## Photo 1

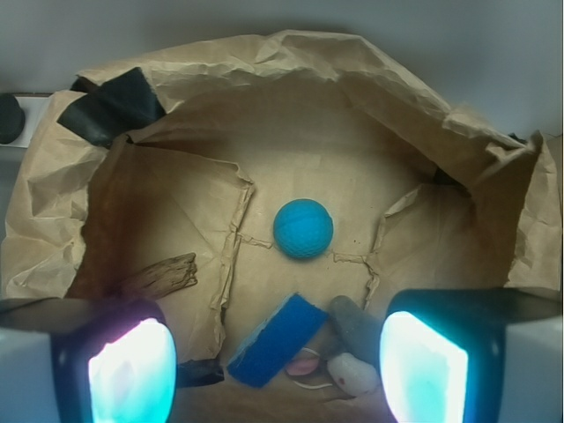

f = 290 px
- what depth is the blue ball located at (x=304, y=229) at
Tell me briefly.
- I'd say 7.6 inches.
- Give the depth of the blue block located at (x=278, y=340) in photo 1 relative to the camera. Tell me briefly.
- 7.7 inches, roughly.
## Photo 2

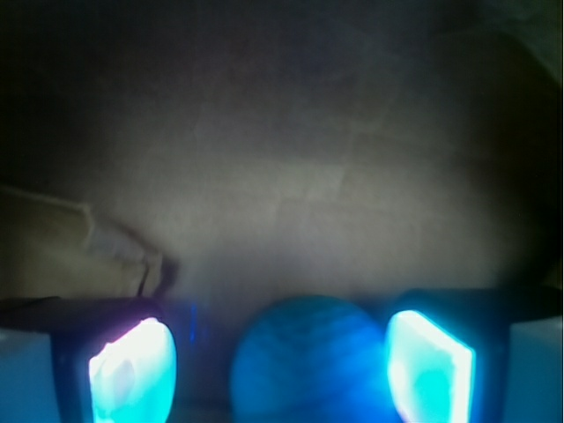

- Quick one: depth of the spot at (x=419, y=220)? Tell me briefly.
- Maybe 3.6 inches.
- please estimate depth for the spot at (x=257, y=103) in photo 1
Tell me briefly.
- It's 7.8 inches away.
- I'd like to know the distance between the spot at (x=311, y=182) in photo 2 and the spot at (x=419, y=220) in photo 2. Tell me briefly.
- Around 1.4 inches.
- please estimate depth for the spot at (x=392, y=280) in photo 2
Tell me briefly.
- That's 3.5 inches.
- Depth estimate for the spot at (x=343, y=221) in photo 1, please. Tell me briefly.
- Approximately 8.8 inches.
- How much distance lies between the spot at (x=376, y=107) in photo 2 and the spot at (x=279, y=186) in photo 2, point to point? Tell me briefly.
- 1.5 inches or so.
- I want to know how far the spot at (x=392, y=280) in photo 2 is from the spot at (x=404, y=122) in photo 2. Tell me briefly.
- Just about 2.0 inches.
